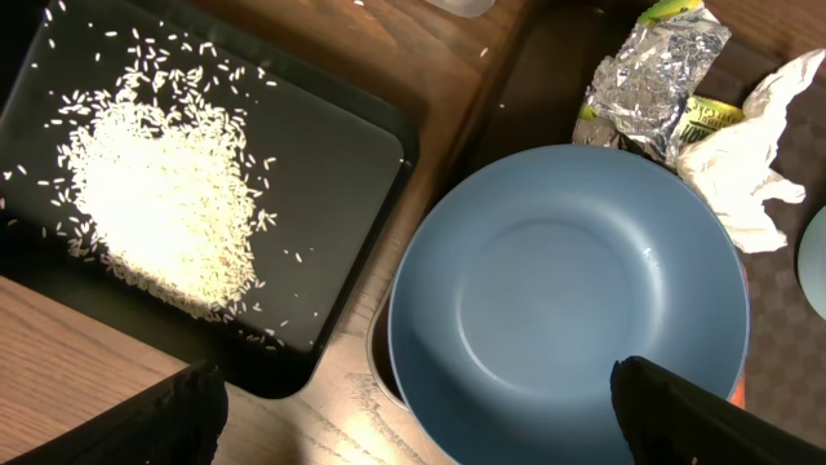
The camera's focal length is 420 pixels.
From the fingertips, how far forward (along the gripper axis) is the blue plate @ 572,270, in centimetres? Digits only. 16.7
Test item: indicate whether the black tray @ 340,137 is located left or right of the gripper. left
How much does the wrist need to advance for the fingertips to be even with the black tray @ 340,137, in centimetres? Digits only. 20.2
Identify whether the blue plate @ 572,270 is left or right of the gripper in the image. right
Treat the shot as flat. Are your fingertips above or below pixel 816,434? above
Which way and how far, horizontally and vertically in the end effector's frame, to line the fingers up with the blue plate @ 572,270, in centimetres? right 10.3, down 7.1
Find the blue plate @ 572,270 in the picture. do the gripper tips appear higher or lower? lower
